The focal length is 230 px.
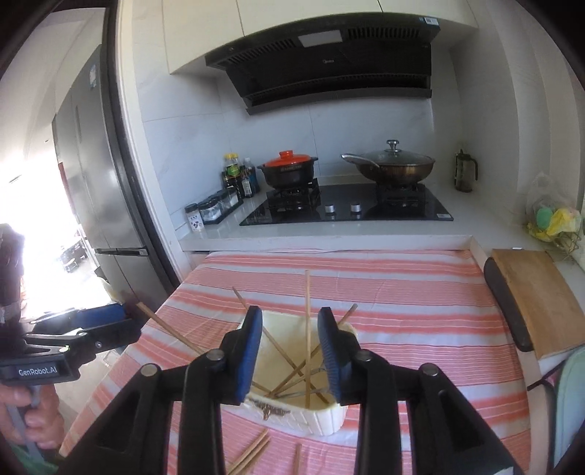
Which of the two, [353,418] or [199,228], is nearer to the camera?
[353,418]

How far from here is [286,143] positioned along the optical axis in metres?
1.066

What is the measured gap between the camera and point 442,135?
787 millimetres

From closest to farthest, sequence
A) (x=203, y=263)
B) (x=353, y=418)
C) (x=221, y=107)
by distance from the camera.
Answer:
(x=353, y=418), (x=203, y=263), (x=221, y=107)

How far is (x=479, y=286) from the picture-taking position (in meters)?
0.392

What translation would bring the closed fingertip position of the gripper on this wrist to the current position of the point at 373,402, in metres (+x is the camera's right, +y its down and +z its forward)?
(0.027, 0.013, -0.071)

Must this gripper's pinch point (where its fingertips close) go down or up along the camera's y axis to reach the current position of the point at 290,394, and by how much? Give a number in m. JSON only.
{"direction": "down", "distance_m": 0.171}

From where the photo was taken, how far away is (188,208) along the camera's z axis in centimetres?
81.3

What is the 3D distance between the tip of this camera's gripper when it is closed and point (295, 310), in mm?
361

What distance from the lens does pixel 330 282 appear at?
21.18 inches

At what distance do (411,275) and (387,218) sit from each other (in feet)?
0.752

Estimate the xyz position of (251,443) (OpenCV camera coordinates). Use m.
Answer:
(-0.056, 0.284, 0.240)

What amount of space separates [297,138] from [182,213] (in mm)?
668

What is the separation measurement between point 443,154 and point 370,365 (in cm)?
117.4

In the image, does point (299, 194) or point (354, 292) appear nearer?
point (354, 292)

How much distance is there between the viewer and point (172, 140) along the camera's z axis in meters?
0.752

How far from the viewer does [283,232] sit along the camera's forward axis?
70.1 centimetres

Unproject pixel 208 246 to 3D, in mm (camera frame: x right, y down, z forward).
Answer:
(-298, -24, 796)

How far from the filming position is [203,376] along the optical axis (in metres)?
0.070

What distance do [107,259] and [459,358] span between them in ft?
5.547

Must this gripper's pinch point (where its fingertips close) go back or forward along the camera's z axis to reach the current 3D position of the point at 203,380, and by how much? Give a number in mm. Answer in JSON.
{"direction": "back", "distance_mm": 61}

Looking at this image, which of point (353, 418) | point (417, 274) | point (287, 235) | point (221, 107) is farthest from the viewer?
point (221, 107)

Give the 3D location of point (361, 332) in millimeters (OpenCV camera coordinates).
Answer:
(137, 151, 389)

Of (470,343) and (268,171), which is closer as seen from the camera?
(470,343)

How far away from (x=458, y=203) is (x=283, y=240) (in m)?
0.689

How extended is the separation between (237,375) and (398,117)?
3.781 feet

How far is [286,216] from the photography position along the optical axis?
0.799m
